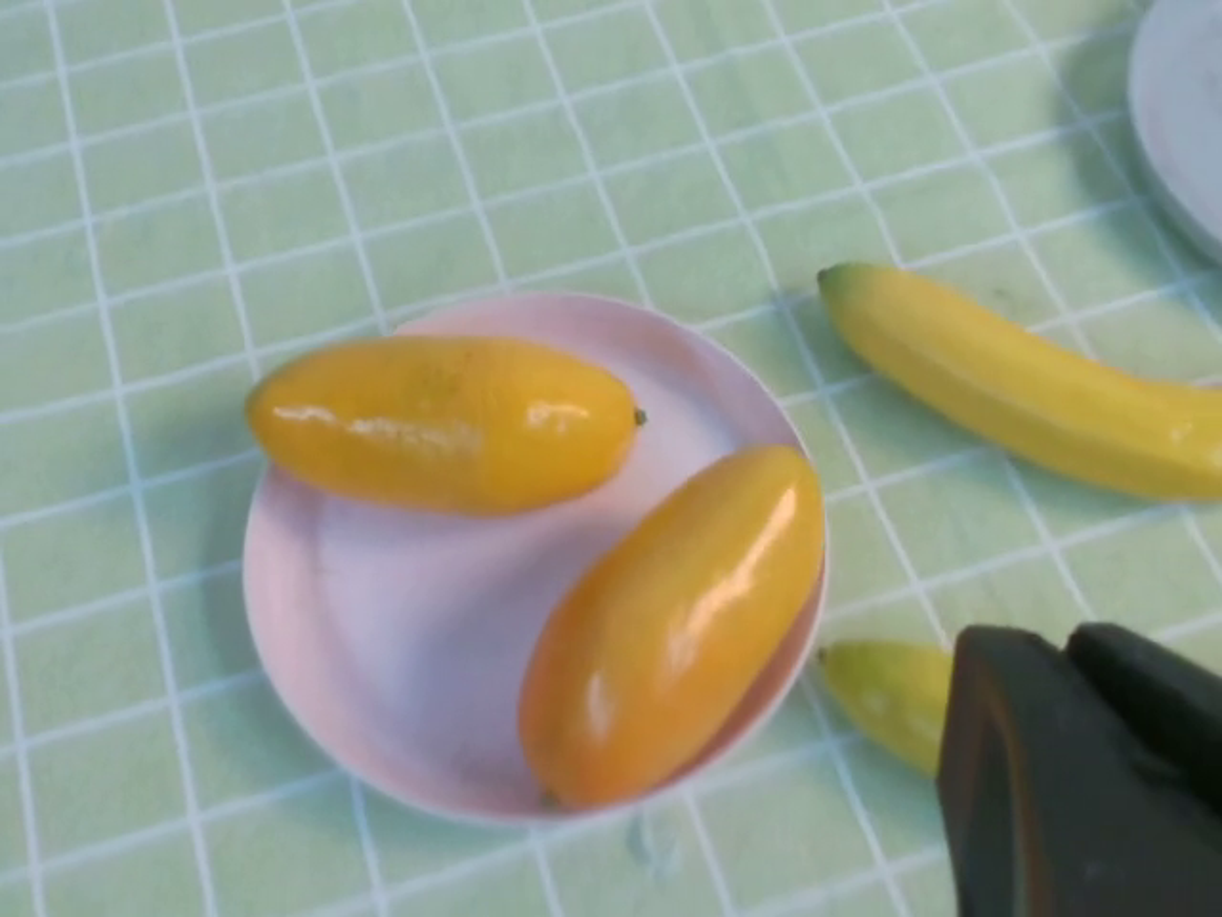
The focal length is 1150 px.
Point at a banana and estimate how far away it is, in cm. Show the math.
Location: (1110, 428)
Edges: (997, 443), (1039, 337)
Size in the image = √((1039 - 997)² + (443 - 337)²) = 114 px
Actual size ≈ 3.7 cm
Distance from the camera = focal length · actual size / size in the image = 1150 · 3.7 / 114 = 37.3 cm
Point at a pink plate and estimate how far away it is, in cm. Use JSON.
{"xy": [396, 621], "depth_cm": 37.7}
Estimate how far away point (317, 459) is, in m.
0.352
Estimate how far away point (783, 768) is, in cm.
35.4
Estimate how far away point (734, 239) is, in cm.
44.6
